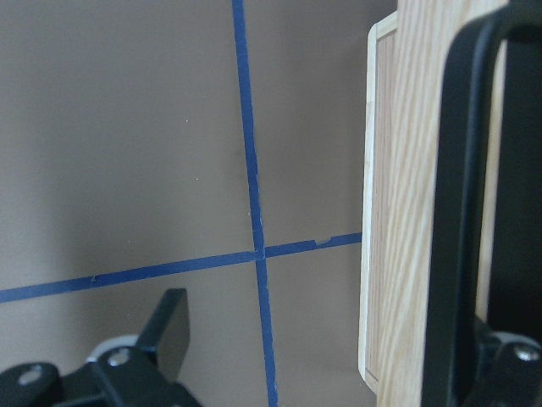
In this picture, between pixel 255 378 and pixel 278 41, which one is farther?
pixel 255 378

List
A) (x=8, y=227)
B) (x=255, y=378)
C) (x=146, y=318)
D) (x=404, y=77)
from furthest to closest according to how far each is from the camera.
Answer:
(x=255, y=378) > (x=146, y=318) > (x=8, y=227) > (x=404, y=77)

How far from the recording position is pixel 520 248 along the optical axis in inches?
5.64

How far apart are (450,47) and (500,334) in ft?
0.27

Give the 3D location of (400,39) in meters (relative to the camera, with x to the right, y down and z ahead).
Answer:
(0.057, -0.076, 0.185)

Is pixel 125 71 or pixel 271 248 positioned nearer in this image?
pixel 125 71

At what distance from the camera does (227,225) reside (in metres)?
0.35

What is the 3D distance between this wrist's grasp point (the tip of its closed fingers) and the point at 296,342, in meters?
0.24

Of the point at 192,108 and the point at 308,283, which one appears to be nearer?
the point at 192,108

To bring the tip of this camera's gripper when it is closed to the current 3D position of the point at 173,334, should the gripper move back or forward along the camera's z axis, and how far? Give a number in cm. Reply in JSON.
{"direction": "back", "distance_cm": 3.6}

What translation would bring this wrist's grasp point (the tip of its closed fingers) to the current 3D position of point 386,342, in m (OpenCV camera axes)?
(0.043, 0.032, 0.041)

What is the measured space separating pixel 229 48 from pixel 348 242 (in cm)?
20.7

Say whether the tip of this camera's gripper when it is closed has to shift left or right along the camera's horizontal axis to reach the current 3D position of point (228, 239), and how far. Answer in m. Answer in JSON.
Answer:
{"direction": "left", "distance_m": 0.055}

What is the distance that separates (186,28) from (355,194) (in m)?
0.21

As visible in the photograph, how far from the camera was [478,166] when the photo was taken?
107 millimetres

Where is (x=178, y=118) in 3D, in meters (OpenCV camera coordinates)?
(-0.082, -0.069, 0.327)

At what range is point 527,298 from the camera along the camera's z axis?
0.14 m

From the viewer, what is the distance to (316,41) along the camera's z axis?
1.150ft

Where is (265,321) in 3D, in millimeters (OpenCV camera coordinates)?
(-12, 112, 370)

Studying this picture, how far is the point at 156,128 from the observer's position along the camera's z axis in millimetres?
323

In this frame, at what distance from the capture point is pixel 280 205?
36.0 centimetres

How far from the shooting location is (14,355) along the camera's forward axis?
1.031 feet

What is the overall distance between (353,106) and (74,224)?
261mm

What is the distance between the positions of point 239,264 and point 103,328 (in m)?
0.12

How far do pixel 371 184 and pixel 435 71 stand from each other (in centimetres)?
21.0

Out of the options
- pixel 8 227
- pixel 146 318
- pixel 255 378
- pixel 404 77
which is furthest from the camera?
pixel 255 378

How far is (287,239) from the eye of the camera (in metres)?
0.37
